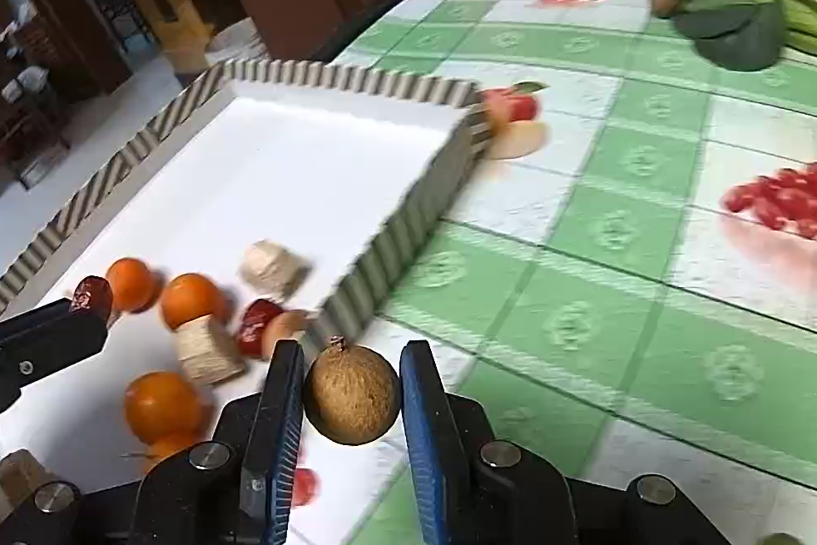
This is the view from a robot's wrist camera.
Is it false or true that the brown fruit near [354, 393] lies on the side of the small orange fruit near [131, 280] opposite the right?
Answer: false
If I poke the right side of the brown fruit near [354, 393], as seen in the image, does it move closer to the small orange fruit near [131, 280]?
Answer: yes
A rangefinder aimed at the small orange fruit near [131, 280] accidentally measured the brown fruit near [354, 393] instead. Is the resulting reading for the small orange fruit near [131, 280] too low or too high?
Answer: too low
